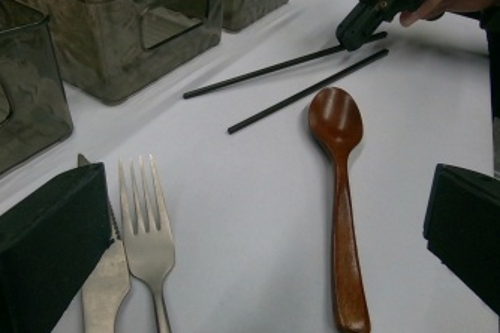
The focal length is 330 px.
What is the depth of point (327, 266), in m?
0.17
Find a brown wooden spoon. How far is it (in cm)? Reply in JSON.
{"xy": [334, 111], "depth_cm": 24.0}
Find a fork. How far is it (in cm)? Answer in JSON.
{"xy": [148, 242], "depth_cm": 16.8}
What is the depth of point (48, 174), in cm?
19.1
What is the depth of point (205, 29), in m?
0.30
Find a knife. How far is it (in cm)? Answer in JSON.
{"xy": [107, 285], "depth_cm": 14.8}
